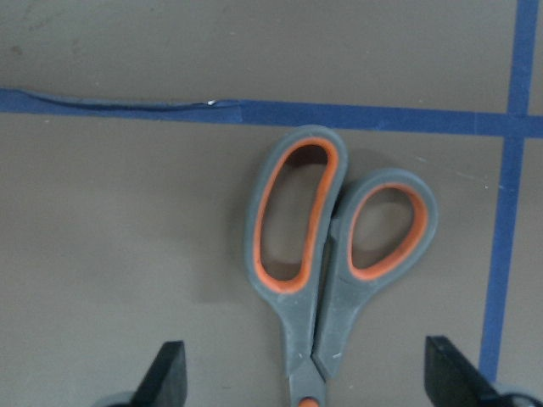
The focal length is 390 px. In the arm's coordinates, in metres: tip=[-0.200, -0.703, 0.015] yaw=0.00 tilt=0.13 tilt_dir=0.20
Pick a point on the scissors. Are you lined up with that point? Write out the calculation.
Scissors: pixel (316, 338)
Going straight down, the gripper lands at: (300, 341)
Error right in the image ≈ 0.008 m
Error up in the image ≈ 0.000 m
Image right, in the arm's axes = (cos(yaw), sin(yaw)) = (cos(0.00), sin(0.00)) = (1.000, 0.000)
Image up, in the arm's axes = (-sin(yaw), cos(yaw)) = (0.000, 1.000)
Move = error right * image right + error up * image up = 0.008 * (1.000, 0.000) + 0.000 * (0.000, 1.000) = (0.008, 0.000) m
New position = tip + move = (-0.200, -0.703) + (0.008, 0.000) = (-0.192, -0.703) m
Length of the move = sqrt(0.008^2 + 0.000^2) = 0.008 m
Lined up (within 0.02 m)? 0.008 < 0.02, so yes
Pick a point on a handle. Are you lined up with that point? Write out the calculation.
Handle: pixel (293, 297)
Going straight down, the gripper lands at: (300, 341)
Error right in the image ≈ -0.003 m
Error up in the image ≈ 0.020 m
Image right, in the arm's axes = (cos(yaw), sin(yaw)) = (cos(0.00), sin(0.00)) = (1.000, 0.000)
Image up, in the arm's axes = (-sin(yaw), cos(yaw)) = (0.000, 1.000)
Move = error right * image right + error up * image up = -0.003 * (1.000, 0.000) + 0.020 * (0.000, 1.000) = (-0.003, 0.020) m
New position = tip + move = (-0.200, -0.703) + (-0.003, 0.020) = (-0.203, -0.683) m
Length of the move = sqrt((-0.003)^2 + 0.020^2) = 0.02022 m
Lined up (within 0.02 m)? 0.02022 >= 0.02, so no
